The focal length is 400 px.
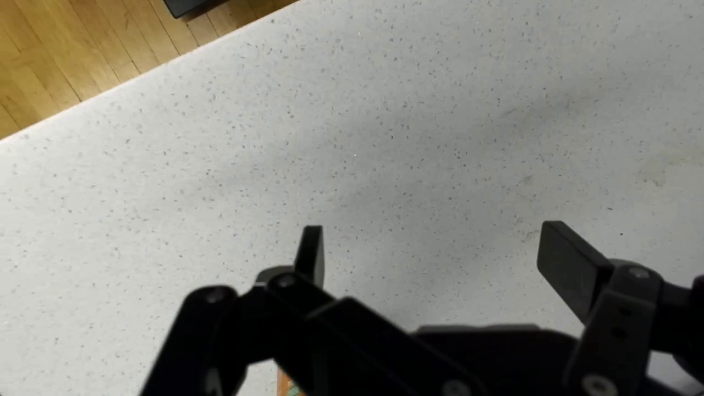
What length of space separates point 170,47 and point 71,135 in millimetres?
904

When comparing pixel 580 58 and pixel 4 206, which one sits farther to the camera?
pixel 580 58

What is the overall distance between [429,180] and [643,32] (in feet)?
0.791

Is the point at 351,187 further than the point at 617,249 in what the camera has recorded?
No

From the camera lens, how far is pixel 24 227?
1.081 ft

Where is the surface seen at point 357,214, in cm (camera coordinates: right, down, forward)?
(0.2, 2.0, 37.6)

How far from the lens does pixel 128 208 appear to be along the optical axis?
0.340 meters

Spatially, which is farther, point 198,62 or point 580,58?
point 580,58

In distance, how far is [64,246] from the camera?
1.113ft

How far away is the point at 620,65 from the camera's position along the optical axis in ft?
1.242

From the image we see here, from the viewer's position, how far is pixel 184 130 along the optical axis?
1.082 ft

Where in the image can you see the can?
[287, 385]

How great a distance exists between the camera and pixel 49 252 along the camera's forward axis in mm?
338

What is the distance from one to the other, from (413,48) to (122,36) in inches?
40.70

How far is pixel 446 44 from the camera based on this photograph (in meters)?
0.346

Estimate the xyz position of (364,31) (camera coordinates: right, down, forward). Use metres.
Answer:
(0.007, -0.134, 0.332)

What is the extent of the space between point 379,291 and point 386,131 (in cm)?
16.1

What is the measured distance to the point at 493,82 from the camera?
0.363 meters
